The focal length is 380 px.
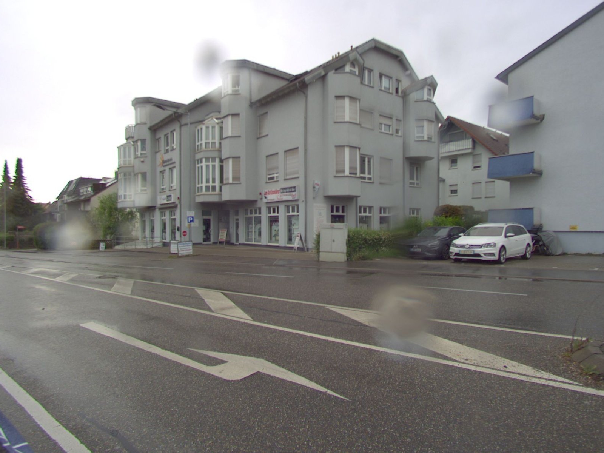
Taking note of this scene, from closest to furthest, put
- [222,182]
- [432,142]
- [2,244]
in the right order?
[432,142] < [222,182] < [2,244]

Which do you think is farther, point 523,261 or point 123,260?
point 123,260

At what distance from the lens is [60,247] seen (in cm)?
3585

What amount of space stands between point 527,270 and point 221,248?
19319 millimetres

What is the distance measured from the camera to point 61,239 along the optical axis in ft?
123

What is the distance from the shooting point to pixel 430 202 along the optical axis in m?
29.1

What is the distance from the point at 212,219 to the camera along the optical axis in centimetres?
2885

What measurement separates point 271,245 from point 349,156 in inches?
292

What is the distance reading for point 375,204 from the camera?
24922 mm

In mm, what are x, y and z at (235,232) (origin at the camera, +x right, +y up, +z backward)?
(-4956, -428, -27977)

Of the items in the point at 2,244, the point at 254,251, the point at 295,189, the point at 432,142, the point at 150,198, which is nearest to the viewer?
the point at 295,189

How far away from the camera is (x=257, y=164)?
2520 centimetres

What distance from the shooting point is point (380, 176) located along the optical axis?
25418 mm

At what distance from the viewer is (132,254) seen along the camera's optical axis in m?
26.5

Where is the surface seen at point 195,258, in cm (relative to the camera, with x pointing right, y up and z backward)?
(-598, -175, -2091)

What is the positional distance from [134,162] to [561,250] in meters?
31.5

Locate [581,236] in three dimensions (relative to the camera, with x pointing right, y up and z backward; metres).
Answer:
(13.01, -0.45, -18.10)

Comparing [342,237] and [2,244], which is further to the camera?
[2,244]

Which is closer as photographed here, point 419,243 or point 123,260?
point 419,243

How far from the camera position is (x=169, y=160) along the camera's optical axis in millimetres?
29249

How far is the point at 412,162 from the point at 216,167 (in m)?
14.0

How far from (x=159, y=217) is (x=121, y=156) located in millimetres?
7335

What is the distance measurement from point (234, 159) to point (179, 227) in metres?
7.11
